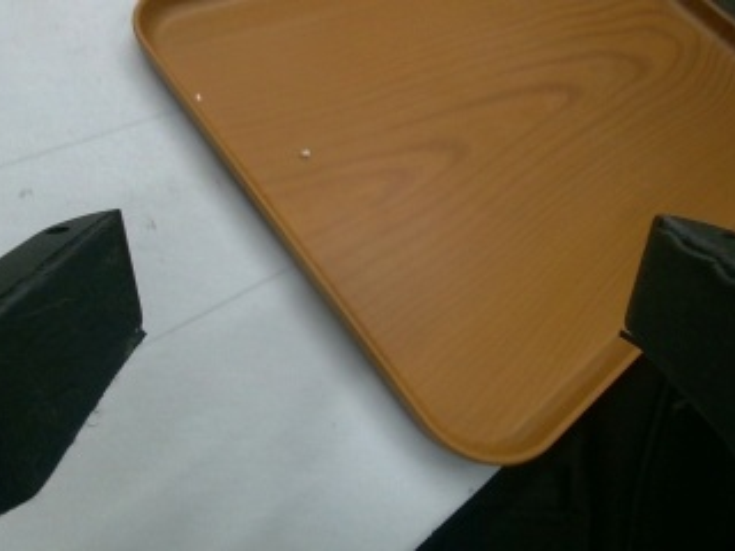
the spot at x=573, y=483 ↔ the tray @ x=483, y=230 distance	4.3 inches
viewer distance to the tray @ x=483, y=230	9.0 inches
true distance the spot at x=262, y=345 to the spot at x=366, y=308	1.7 inches
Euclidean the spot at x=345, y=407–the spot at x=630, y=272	6.1 inches
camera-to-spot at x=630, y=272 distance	9.5 inches
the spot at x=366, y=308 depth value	7.6 inches
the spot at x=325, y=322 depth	7.5 inches
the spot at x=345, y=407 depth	7.0 inches
